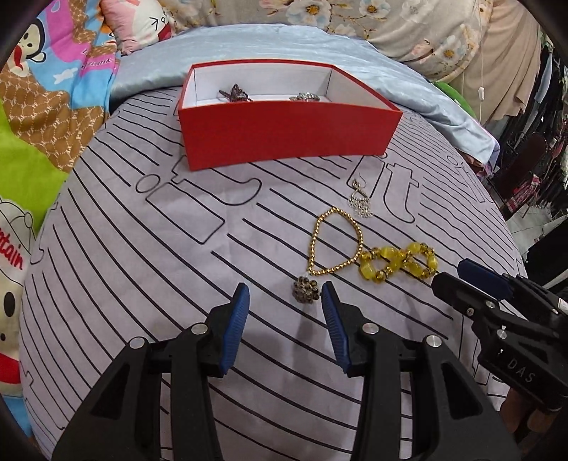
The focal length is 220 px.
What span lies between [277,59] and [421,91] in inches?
20.75

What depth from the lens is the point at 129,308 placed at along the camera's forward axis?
0.379ft

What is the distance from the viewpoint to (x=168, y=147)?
0.206 meters

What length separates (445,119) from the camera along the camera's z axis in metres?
0.402

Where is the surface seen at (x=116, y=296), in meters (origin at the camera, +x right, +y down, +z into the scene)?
(-0.120, 0.048, 0.117)

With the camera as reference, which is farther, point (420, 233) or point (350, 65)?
point (350, 65)

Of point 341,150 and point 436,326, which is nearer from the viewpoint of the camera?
point 436,326

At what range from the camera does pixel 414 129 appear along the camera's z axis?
1.033ft

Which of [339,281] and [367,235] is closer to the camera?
[339,281]

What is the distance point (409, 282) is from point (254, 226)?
0.134 m

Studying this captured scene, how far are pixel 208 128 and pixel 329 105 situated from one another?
0.105 metres

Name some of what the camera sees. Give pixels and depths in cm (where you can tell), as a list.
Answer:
- round studded earring (305, 292): 13.4 cm
- yellow bead bracelet (398, 264)
- red box (284, 135): 18.5 cm
- gold bead bracelet (336, 241)
- silver dangling earring (360, 199): 19.5 cm

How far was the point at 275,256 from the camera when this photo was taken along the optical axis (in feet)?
0.505

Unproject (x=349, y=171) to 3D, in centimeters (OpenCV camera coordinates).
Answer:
(6.8, -6.1, 21.3)

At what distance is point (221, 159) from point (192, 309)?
13.2 cm

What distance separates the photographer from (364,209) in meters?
0.189

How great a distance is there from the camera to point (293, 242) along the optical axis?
16.2cm

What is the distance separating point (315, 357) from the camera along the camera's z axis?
4.68 inches
